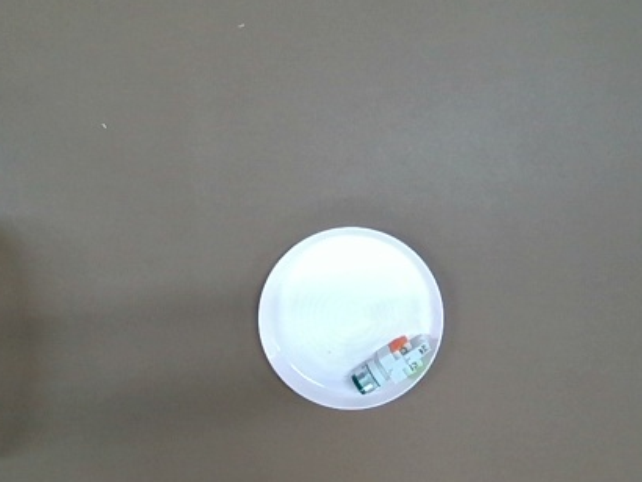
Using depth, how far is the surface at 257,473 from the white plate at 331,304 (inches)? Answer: 7.9 in
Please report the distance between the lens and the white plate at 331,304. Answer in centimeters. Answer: 61.3 cm
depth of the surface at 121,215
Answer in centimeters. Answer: 62.2 cm
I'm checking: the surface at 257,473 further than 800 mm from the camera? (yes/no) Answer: no
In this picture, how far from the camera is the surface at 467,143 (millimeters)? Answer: 603 mm
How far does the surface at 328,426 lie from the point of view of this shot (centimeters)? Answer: 62.3 cm
